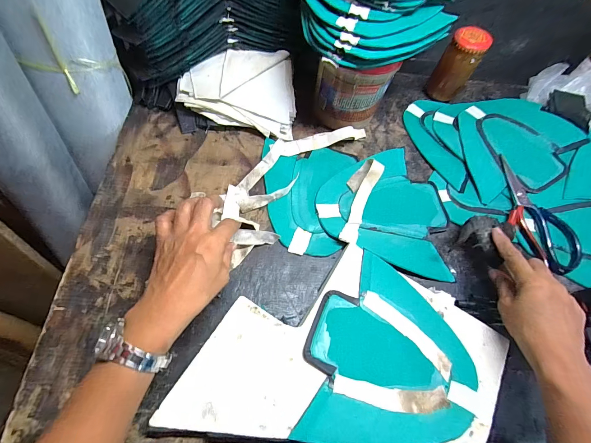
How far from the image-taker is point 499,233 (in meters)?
0.381

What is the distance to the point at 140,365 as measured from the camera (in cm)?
24.8

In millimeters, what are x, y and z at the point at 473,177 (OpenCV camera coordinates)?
(287, -71, 472)

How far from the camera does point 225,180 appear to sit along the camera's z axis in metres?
0.435

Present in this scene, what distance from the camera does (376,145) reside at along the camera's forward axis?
500mm

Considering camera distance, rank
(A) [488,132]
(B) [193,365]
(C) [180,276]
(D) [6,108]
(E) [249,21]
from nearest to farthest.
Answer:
(C) [180,276], (B) [193,365], (D) [6,108], (E) [249,21], (A) [488,132]

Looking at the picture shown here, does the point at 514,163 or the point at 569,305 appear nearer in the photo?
the point at 569,305

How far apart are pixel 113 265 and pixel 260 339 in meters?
0.204

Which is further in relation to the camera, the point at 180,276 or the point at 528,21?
the point at 528,21

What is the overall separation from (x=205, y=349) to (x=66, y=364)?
145 mm

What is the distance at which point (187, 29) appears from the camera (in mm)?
419

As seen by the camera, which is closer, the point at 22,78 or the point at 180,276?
the point at 180,276

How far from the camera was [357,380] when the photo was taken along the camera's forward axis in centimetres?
31.0

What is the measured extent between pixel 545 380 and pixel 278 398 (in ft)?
0.868

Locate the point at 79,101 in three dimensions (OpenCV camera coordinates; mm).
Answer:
(-304, -169, 412)

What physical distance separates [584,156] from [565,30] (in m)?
0.260

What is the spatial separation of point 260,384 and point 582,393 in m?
0.304

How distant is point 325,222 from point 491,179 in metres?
0.286

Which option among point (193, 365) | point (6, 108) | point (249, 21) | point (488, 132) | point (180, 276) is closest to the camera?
point (180, 276)

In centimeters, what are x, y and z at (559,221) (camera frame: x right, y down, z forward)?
(39.0, 0.0, 43.3)

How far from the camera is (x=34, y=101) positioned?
39.7 centimetres

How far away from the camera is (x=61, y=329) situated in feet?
1.054

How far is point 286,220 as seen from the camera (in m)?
0.413
